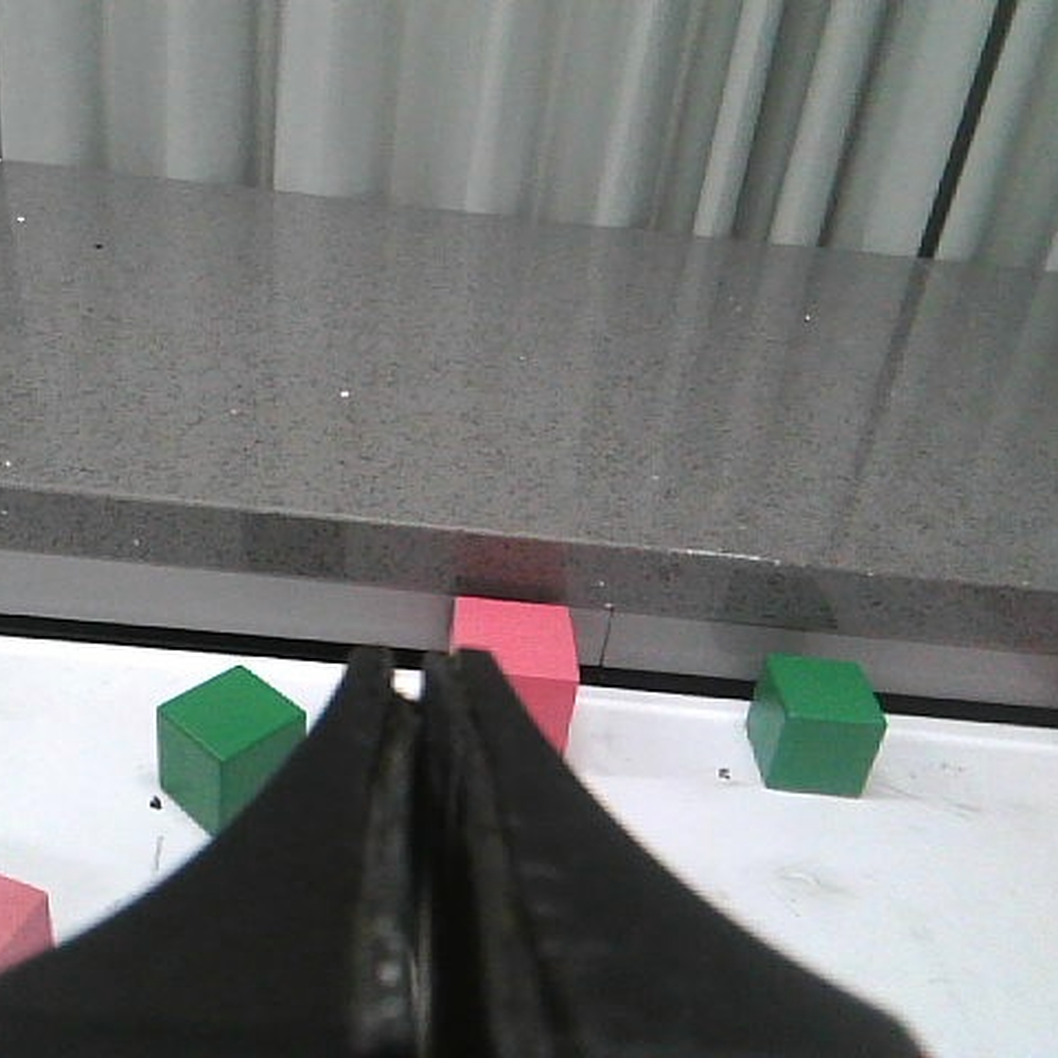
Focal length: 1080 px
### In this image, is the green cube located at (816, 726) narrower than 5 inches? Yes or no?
Yes

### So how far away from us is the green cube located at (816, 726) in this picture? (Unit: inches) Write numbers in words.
Twenty inches

